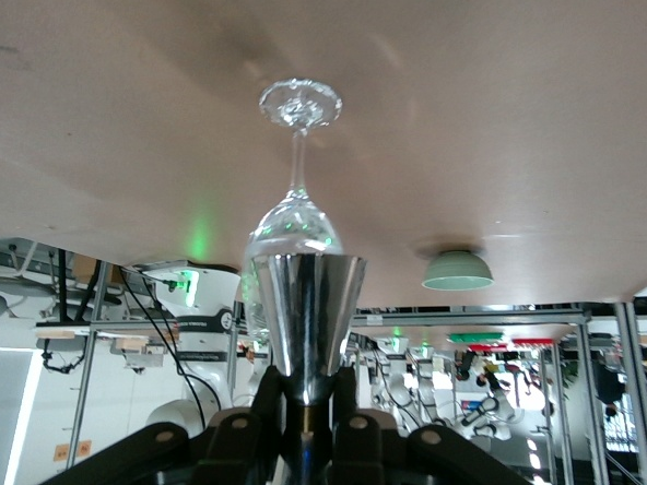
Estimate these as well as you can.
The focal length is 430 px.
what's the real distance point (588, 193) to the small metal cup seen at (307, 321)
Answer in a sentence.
Point (588, 193) and the small metal cup seen at (307, 321) are 20.5 inches apart.

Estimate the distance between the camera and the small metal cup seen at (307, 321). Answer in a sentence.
The small metal cup seen at (307, 321) is at a depth of 5.4 inches.

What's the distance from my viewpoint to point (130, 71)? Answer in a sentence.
The distance between the lens and point (130, 71) is 13.1 inches.

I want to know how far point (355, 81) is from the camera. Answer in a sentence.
The range from the camera to point (355, 81) is 13.2 inches.

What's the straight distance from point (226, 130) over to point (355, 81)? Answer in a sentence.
The distance from point (226, 130) to point (355, 81) is 5.6 inches.

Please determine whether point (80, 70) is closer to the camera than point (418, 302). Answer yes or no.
yes

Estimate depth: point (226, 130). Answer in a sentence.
Measured from the camera, point (226, 130) is 16.2 inches away.

